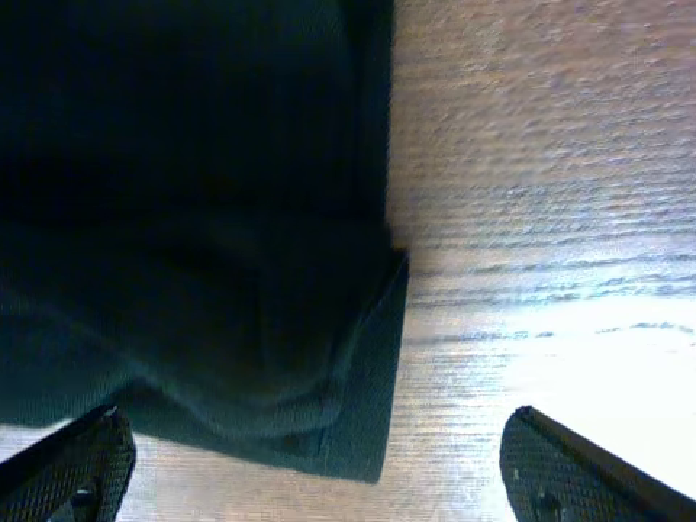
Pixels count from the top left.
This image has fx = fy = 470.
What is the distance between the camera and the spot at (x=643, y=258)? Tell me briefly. Relative to the camera, the spot at (x=643, y=258) sits at a depth of 0.123 meters.
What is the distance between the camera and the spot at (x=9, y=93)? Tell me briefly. Relative to the camera, the spot at (x=9, y=93) sits at a depth of 0.121 meters.
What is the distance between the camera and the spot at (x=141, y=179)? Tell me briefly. Relative to the camera, the spot at (x=141, y=179) sits at a depth of 0.125 meters.
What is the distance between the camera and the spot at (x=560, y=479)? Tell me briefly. Relative to the camera, the spot at (x=560, y=479) sits at a depth of 0.077 meters.
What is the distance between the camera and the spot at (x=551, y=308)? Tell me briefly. Relative to the camera, the spot at (x=551, y=308) sits at a depth of 0.128 meters.
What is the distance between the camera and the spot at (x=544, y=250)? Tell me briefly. Relative to the camera, the spot at (x=544, y=250) sits at a depth of 0.124 meters.
